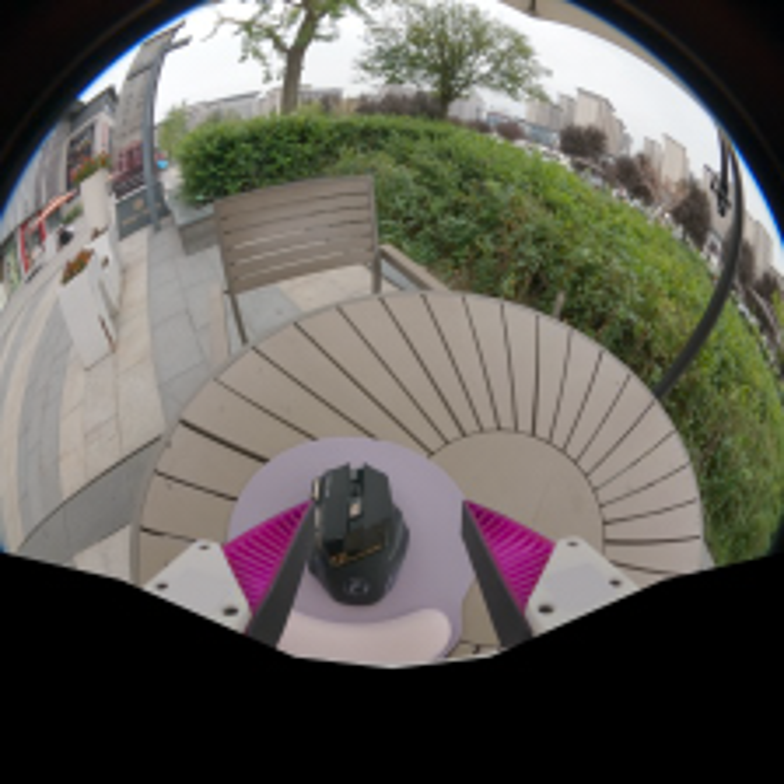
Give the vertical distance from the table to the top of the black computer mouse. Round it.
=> 5 centimetres
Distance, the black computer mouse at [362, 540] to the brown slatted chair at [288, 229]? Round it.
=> 83 centimetres
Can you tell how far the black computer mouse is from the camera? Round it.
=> 21 centimetres
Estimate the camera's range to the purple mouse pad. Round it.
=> 24 centimetres
